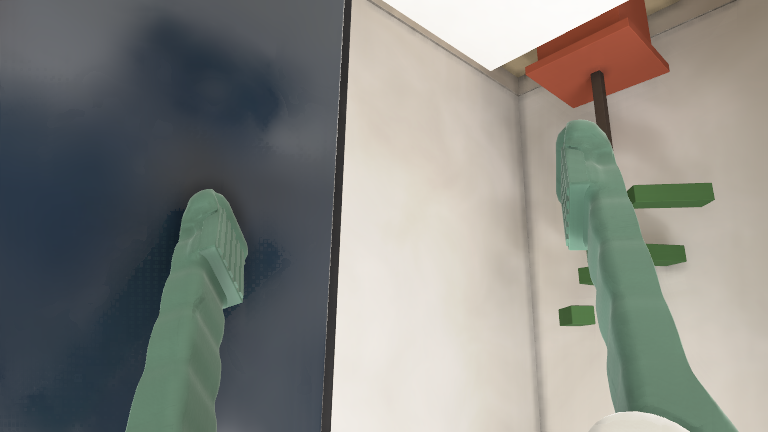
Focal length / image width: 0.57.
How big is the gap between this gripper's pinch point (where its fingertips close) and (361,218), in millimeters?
1085

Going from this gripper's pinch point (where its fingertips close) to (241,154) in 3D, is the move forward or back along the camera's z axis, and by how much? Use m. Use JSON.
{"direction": "forward", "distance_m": 0.026}

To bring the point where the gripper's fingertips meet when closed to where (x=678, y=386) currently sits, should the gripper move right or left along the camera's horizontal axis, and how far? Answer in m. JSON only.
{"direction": "right", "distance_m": 0.046}

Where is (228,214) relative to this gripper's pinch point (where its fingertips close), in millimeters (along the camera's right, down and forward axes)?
(-63, 9, -5)

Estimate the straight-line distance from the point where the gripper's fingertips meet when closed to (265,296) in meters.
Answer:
0.074

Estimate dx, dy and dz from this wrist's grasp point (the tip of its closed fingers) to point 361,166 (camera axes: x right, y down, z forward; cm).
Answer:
(-6.8, -13.4, 112.1)

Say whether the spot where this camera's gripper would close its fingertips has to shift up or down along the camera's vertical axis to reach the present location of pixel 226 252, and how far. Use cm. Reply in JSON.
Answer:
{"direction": "down", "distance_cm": 2.2}

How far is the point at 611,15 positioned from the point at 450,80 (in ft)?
1.848

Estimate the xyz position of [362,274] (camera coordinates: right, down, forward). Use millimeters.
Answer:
(-59, 161, 1224)

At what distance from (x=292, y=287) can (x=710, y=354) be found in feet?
4.970

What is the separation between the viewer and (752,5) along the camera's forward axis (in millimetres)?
1382

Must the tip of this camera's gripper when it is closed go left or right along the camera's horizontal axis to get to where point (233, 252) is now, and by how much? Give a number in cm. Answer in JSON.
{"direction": "left", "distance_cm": 5.7}

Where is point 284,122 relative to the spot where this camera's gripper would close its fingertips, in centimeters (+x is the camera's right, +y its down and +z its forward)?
(-5.2, -3.7, 4.5)

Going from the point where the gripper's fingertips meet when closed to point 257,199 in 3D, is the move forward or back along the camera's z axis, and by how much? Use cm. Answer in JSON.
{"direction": "forward", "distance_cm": 2.7}

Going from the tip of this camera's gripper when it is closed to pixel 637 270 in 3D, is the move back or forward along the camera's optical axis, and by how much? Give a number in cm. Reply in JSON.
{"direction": "back", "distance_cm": 7.8}

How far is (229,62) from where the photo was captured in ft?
0.680

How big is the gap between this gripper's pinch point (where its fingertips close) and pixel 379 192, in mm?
1150

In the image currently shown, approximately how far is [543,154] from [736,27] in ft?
2.342

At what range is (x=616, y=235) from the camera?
0.364 feet

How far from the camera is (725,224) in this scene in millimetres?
1326
